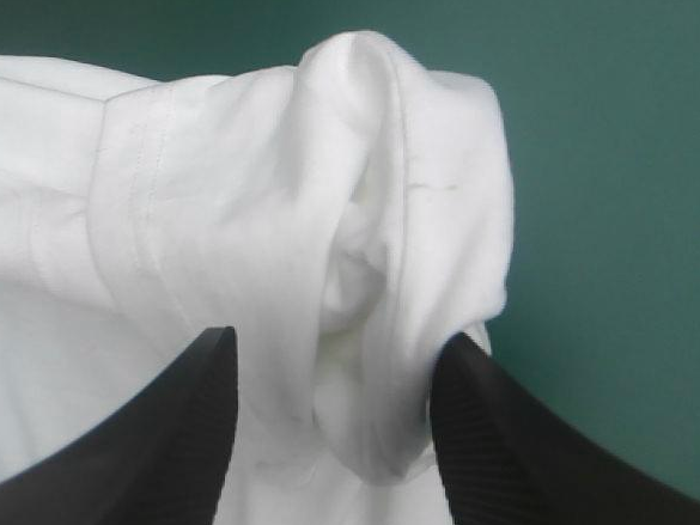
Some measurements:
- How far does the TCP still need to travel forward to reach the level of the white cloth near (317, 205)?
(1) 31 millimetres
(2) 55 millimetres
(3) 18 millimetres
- 3
